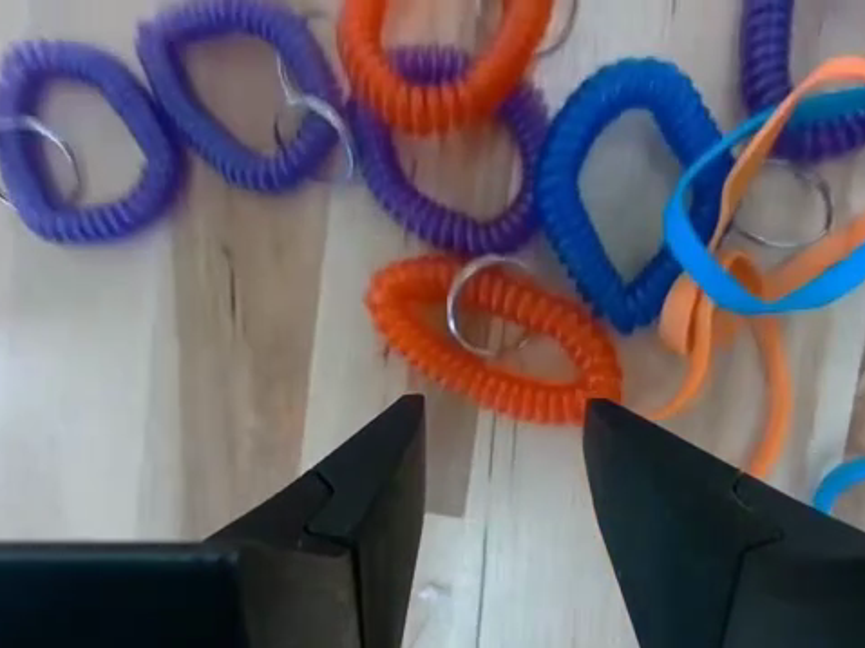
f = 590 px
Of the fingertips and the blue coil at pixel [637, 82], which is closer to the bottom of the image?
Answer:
the fingertips
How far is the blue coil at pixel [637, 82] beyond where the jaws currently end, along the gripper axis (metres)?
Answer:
about 0.038 metres
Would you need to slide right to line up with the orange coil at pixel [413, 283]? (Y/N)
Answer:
N
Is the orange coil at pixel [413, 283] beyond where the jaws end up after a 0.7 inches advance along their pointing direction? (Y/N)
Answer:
Y
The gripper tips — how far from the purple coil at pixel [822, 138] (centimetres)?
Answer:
about 9.6 centimetres
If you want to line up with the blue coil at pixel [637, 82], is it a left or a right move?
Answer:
right
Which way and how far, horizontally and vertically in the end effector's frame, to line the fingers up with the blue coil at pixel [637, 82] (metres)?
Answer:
0.029 metres right and 0.063 metres up
